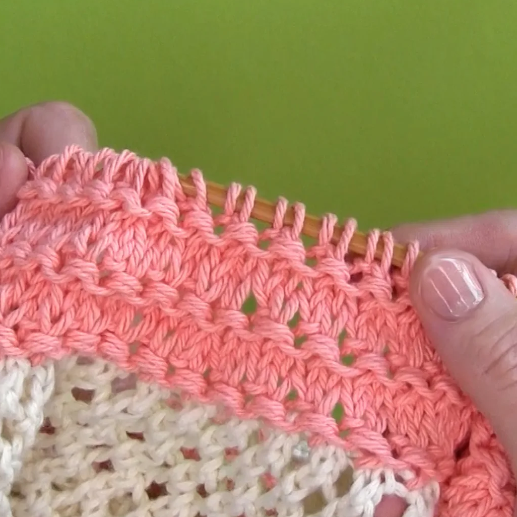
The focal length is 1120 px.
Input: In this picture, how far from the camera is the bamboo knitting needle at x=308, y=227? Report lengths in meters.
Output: About 0.24 m.
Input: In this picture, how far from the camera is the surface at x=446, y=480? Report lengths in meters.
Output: About 0.24 m.
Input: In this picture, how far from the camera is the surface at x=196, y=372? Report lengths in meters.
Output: About 0.24 m.
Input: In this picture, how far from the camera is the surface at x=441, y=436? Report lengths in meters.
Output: About 0.24 m.
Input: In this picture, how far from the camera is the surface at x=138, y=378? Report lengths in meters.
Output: About 0.25 m.
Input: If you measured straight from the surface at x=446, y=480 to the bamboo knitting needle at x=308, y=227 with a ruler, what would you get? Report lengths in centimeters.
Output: Close to 6 cm.
